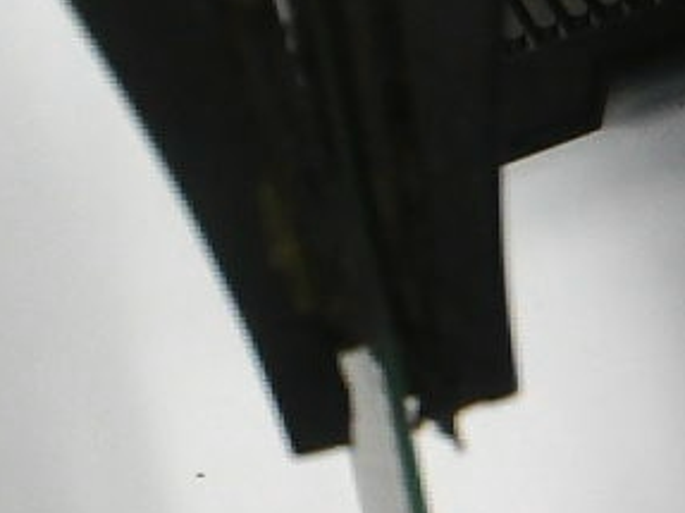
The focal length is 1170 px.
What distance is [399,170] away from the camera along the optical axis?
0.270ft

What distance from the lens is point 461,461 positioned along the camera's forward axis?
291 millimetres

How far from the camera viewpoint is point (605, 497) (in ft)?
0.907

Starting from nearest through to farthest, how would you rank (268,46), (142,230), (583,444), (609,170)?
(268,46)
(583,444)
(609,170)
(142,230)

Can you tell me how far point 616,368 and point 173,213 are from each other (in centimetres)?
14.3

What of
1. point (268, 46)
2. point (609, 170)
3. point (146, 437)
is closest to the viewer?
point (268, 46)

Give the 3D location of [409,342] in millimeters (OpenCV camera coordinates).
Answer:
(5, 6, 88)

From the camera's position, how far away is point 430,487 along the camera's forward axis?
288 mm

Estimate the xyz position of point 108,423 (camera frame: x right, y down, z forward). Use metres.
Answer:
(-0.063, 0.045, 0.320)

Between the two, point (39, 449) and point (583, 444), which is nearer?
point (583, 444)

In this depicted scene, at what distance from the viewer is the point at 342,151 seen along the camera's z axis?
85 millimetres

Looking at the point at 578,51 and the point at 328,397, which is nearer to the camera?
the point at 328,397

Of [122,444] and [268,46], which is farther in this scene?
[122,444]

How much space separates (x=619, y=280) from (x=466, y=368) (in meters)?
0.238

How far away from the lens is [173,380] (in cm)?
32.4

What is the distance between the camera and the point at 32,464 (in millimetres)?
317

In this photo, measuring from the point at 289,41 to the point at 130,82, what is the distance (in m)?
0.011

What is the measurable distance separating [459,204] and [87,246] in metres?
0.291

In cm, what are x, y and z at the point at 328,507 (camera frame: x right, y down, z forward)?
(-0.4, 6.2, 29.1)

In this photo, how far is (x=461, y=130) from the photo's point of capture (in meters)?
0.079

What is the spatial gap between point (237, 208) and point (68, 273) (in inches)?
11.24

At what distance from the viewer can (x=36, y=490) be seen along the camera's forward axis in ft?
1.023

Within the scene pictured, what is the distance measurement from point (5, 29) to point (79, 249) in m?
0.110
